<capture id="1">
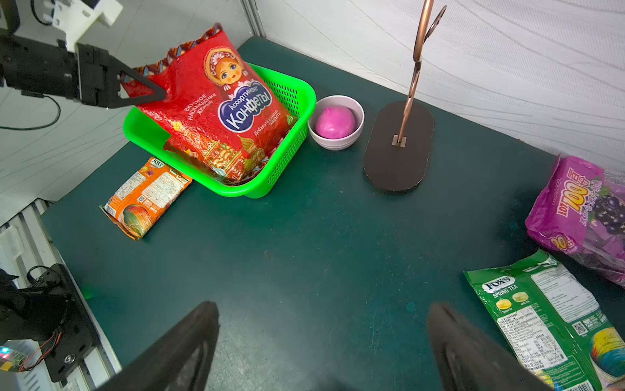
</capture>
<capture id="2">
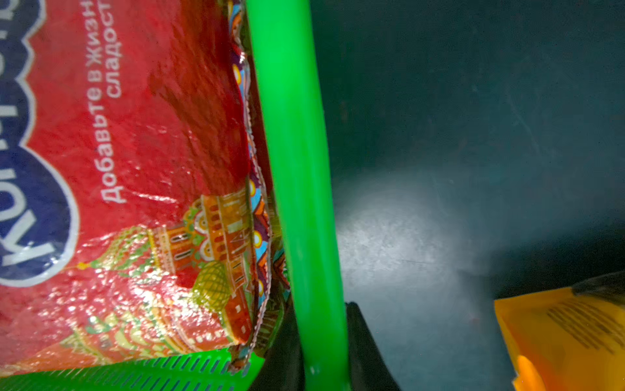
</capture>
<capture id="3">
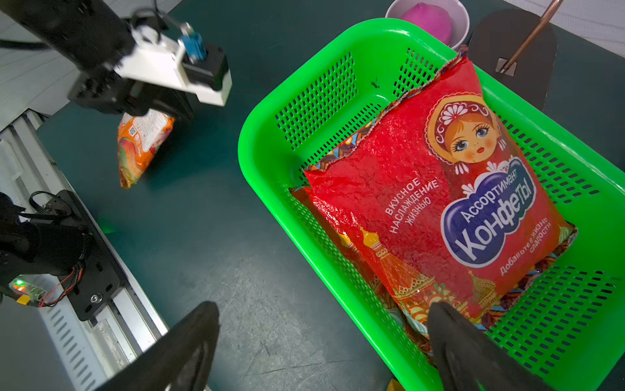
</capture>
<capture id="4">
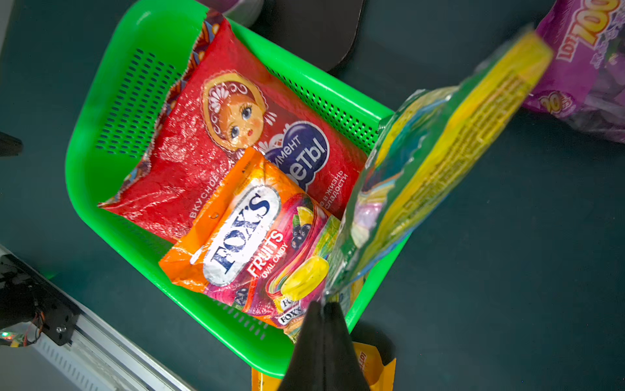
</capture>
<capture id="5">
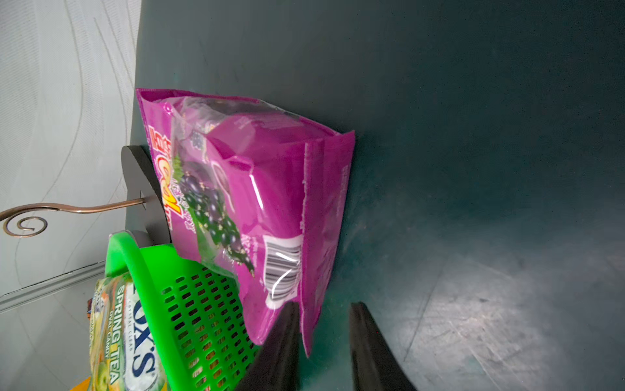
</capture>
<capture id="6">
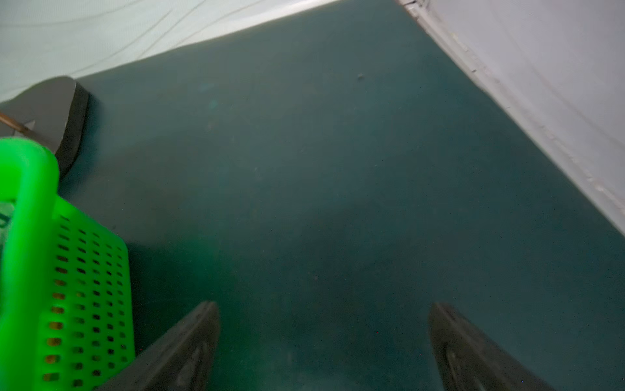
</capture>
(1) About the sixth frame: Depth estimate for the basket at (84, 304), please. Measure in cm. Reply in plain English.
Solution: Roughly 13.9 centimetres from the viewpoint.
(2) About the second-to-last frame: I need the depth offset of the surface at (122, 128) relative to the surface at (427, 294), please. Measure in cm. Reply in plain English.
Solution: by 32.7 centimetres
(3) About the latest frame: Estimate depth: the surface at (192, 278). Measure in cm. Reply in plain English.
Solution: It's about 18.7 centimetres away.
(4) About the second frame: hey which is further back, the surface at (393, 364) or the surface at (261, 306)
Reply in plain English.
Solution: The surface at (393, 364) is the more distant one.
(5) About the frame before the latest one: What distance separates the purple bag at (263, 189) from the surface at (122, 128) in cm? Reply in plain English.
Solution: Straight line: 54.1 centimetres.
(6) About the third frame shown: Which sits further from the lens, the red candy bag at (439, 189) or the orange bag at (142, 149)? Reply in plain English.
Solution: The orange bag, by depth.
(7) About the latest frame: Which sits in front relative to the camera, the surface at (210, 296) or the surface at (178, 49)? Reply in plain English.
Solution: It's the surface at (210, 296).
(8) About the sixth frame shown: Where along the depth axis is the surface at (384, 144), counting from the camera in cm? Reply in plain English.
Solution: Estimated at 22.1 centimetres.
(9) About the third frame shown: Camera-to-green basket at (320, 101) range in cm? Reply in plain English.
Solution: The camera is 30.4 centimetres from the green basket at (320, 101).
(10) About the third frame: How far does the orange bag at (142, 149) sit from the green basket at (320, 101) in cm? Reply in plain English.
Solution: I get 27.0 centimetres.
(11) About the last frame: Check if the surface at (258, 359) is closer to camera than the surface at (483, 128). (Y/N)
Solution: Y
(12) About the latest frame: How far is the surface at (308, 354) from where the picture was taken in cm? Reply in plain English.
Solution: The surface at (308, 354) sits about 15.1 centimetres away.
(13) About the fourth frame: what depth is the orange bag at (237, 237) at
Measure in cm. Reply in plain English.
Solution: The depth is 20.4 centimetres.
